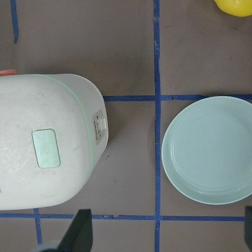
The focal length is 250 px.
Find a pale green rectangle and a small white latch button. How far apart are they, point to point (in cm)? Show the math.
Pale green rectangle: pixel (46, 149), depth ≈ 28.1 cm
Small white latch button: pixel (101, 124), depth ≈ 37.8 cm
Offset in the image plane ≈ 5.0 cm
Depth offset = 37.8 − 28.1 = 9.7 cm
Total distance = √(offset in the image plane² + depth offset²) = √(5.0² + 9.7²) = 10.9 cm
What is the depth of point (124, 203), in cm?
49.7
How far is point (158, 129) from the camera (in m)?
0.46
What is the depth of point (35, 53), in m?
0.44
